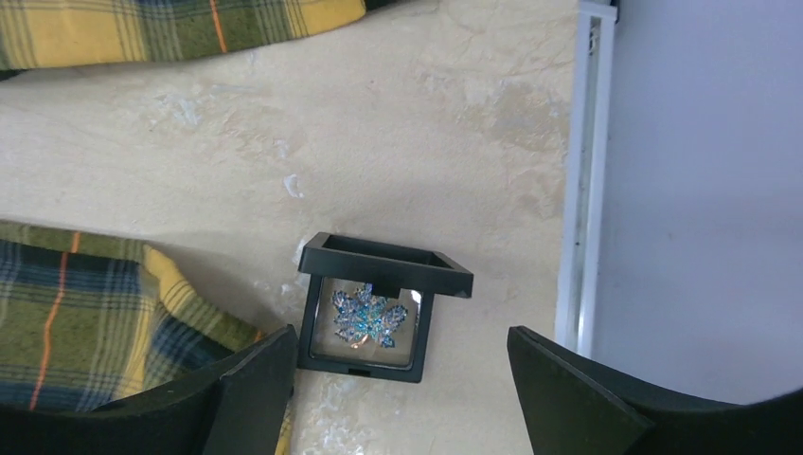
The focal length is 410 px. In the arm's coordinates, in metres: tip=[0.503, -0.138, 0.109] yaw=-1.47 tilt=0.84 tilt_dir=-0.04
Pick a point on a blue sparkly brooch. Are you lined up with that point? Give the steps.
Blue sparkly brooch: pixel (369, 318)
Going straight down, the gripper lands at: (379, 312)
Offset right in the image ≈ -0.005 m
Offset up in the image ≈ -0.002 m
Image right, in the arm's axes = (cos(yaw), sin(yaw)) = (cos(-1.47), sin(-1.47)) = (0.101, -0.995)
Image up, in the arm's axes = (-sin(yaw), cos(yaw)) = (0.995, 0.101)
Move = offset right × image right + offset up × image up = -0.005 × (0.101, -0.995) + (-0.002) × (0.995, 0.101) = (-0.002, 0.005) m
Target = tip + move = (0.503, -0.138) + (-0.002, 0.005) = (0.501, -0.133) m
Length of the move = √((-0.002)² + 0.005²) = 0.005 m
Lined up (within 0.02 m)? 0.005 < 0.02, so yes
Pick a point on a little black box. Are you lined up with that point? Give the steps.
Little black box: pixel (383, 268)
Going straight down, the gripper lands at: (379, 312)
Offset right in the image ≈ -0.006 m
Offset up in the image ≈ 0.024 m
Image right, in the arm's axes = (cos(yaw), sin(yaw)) = (cos(-1.47), sin(-1.47)) = (0.101, -0.995)
Image up, in the arm's axes = (-sin(yaw), cos(yaw)) = (0.995, 0.101)
Move = offset right × image right + offset up × image up = -0.006 × (0.101, -0.995) + 0.024 × (0.995, 0.101) = (0.023, 0.008) m
Target = tip + move = (0.503, -0.138) + (0.023, 0.008) = (0.526, -0.130) m
Length of the move = √(0.023² + 0.008²) = 0.024 m
Lined up (within 0.02 m)? 0.024 ≥ 0.02, so no
